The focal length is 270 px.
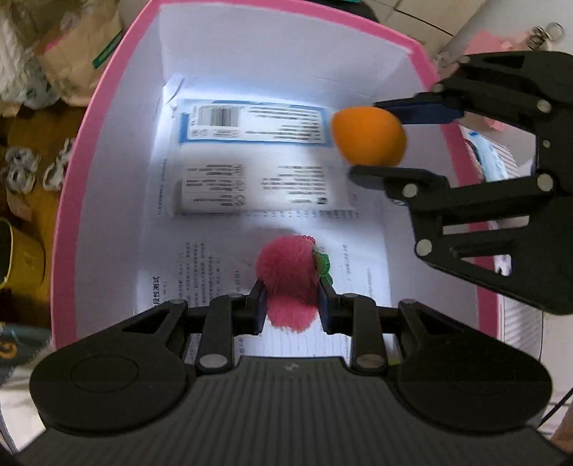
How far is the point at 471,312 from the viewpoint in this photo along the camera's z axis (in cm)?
12.9

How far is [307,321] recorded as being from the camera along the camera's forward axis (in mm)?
142

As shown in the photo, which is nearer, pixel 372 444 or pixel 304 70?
pixel 372 444

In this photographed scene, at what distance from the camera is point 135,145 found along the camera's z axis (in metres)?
0.145

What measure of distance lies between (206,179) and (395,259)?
0.161m

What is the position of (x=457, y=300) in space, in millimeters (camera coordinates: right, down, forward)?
(107, 50, 142)

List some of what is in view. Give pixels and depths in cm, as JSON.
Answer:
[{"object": "open pink box", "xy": [72, 201], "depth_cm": 7.6}, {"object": "fuzzy pink plush strawberry", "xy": [287, 283], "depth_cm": 13.8}]

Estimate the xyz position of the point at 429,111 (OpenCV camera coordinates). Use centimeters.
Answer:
(7.6, -6.0, 12.4)

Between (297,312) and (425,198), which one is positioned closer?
(425,198)

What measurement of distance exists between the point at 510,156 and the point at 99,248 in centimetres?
58.6

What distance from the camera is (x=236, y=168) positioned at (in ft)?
0.625

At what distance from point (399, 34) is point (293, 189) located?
0.507ft

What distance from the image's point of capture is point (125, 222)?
0.138 meters

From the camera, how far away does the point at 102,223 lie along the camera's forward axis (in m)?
0.104

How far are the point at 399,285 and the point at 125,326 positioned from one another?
19.5cm

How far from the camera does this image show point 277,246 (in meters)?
0.147

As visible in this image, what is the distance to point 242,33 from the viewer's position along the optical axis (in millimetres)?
161

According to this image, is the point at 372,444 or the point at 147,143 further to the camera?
the point at 147,143
